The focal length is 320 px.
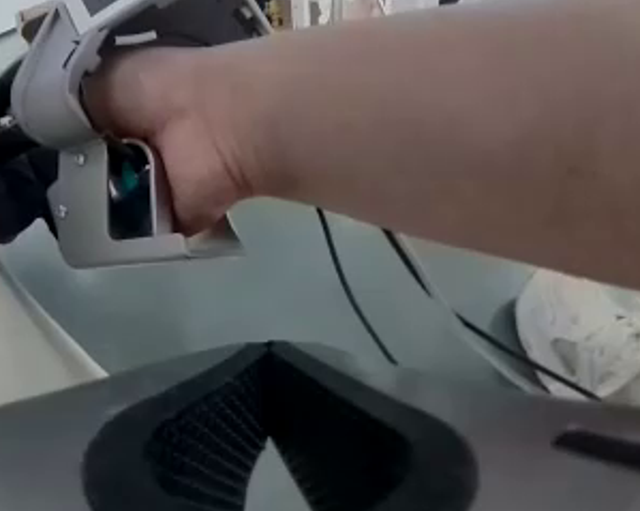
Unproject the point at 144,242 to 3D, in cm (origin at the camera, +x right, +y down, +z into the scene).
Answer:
(-7.0, -0.3, 11.9)

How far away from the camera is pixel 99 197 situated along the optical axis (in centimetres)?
11.3

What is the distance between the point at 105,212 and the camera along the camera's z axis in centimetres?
11.5

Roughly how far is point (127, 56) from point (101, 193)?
6.1 cm

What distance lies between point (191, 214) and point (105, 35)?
0.086 m

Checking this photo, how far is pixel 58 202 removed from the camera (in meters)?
0.116

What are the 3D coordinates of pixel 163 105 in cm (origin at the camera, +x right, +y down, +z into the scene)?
(-6.2, -5.9, 11.0)

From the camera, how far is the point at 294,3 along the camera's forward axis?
76.5 cm

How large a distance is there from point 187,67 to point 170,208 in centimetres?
6.2

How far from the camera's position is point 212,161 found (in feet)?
0.395

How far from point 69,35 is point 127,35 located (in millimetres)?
25

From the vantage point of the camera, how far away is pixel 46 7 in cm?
141.9

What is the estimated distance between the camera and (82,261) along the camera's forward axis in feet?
0.390

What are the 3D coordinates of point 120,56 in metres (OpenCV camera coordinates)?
(-0.083, -0.082, 0.102)

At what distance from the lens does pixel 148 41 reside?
0.358 ft

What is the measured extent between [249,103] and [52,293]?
17.52 inches

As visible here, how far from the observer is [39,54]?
85 millimetres

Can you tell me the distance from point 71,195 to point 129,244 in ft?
0.122
